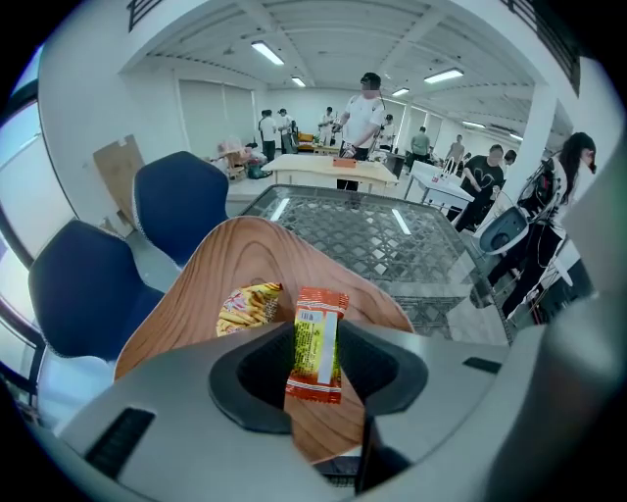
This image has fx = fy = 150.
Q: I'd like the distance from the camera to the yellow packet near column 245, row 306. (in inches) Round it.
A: 5
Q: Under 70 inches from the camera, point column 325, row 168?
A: Yep.
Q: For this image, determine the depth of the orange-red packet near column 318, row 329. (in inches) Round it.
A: 4
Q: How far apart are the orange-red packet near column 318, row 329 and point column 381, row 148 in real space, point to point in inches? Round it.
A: 168
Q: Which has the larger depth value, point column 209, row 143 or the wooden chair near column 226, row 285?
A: point column 209, row 143
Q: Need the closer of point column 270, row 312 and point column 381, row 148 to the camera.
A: point column 270, row 312
